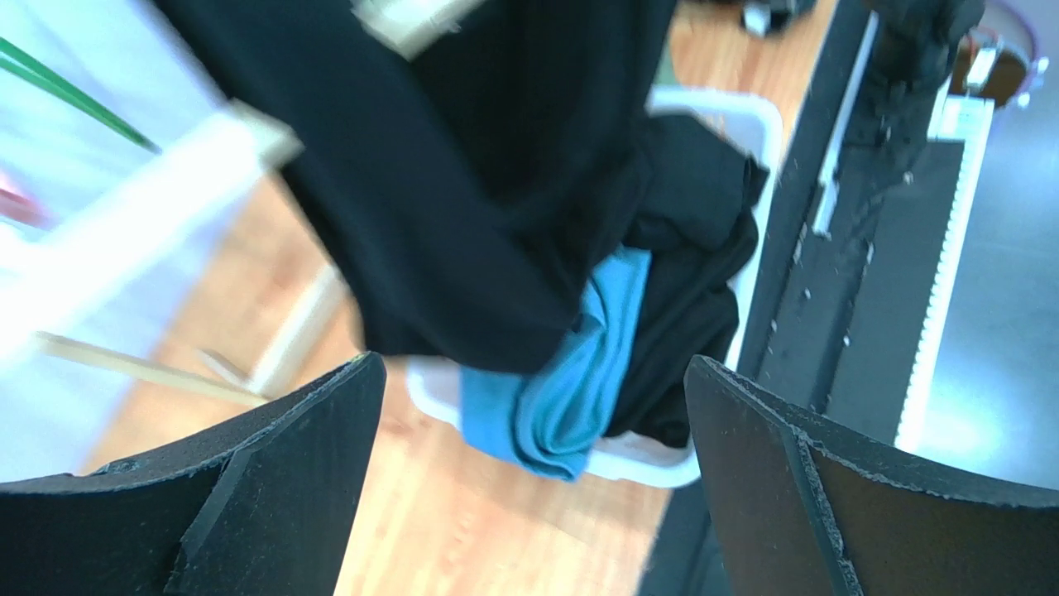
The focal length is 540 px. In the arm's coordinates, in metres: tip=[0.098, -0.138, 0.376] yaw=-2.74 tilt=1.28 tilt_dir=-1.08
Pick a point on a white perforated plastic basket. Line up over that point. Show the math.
White perforated plastic basket: pixel (630, 456)
Going straight down, the gripper lands at: (650, 467)
Error right in the image ≈ -0.015 m
Error up in the image ≈ 0.008 m
Image right, in the arm's axes = (cos(yaw), sin(yaw)) = (cos(-2.74), sin(-2.74)) = (-0.920, -0.391)
Image up, in the arm's axes = (-sin(yaw), cos(yaw)) = (0.391, -0.920)
Move = error right × image right + error up × image up = -0.015 × (-0.920, -0.391) + 0.008 × (0.391, -0.920) = (0.017, -0.001) m
Goal = tip + move = (0.098, -0.138) + (0.017, -0.001) = (0.115, -0.139) m
Length of the move = √(0.017² + (-0.001)²) = 0.017 m
Lined up to begin with (within 0.02 m)? 0.017 < 0.02, so yes
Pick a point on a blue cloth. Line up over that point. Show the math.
Blue cloth: pixel (534, 416)
Going straight down, the gripper lands at: (650, 467)
Error right in the image ≈ -0.069 m
Error up in the image ≈ 0.029 m
Image right, in the arm's axes = (cos(yaw), sin(yaw)) = (cos(-2.74), sin(-2.74)) = (-0.920, -0.391)
Image up, in the arm's axes = (-sin(yaw), cos(yaw)) = (0.391, -0.920)
Move = error right × image right + error up × image up = -0.069 × (-0.920, -0.391) + 0.029 × (0.391, -0.920) = (0.075, 0.000) m
Goal = tip + move = (0.098, -0.138) + (0.075, 0.000) = (0.173, -0.138) m
Length of the move = √(0.075² + 0.000²) = 0.075 m
Lined up to begin with (within 0.02 m)? 0.075 ≥ 0.02, so no
